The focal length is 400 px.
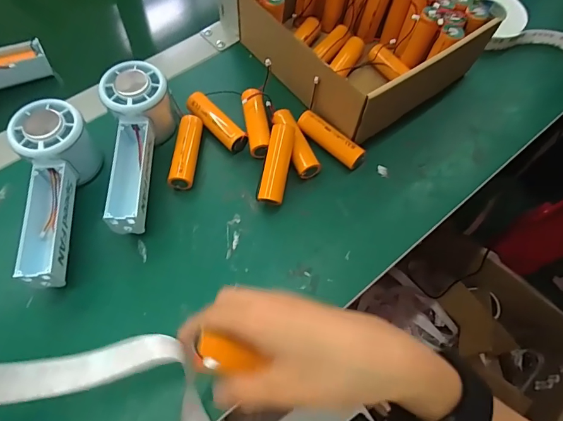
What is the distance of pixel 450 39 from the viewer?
37.9cm

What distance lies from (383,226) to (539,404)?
0.596 metres

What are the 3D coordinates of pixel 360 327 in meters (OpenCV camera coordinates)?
(0.039, 0.059, 0.199)

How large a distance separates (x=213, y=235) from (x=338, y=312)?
0.174 meters

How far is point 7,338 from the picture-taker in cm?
30.9

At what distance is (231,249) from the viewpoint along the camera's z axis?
1.137 feet

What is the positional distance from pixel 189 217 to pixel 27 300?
0.143 meters

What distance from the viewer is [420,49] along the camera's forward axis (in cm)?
40.8

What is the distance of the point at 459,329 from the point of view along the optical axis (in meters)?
0.783

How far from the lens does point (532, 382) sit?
2.598ft

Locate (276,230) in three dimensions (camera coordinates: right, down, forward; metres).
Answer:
(-0.005, 0.018, 0.358)

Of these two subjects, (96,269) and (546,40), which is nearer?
(96,269)

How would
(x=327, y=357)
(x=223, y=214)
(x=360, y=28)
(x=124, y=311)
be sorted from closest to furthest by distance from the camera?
1. (x=327, y=357)
2. (x=124, y=311)
3. (x=223, y=214)
4. (x=360, y=28)

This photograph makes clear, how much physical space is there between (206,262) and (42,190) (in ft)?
0.484

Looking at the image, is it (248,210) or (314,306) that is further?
(248,210)

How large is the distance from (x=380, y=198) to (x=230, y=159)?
0.150 meters

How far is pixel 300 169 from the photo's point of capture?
368mm

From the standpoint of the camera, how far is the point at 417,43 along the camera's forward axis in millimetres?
409

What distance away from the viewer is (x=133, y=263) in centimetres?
33.8

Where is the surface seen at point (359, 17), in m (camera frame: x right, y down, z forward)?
(0.088, -0.217, 0.447)

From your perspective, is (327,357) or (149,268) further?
(149,268)

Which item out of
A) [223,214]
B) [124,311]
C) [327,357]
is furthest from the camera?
[223,214]

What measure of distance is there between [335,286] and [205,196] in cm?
14.4
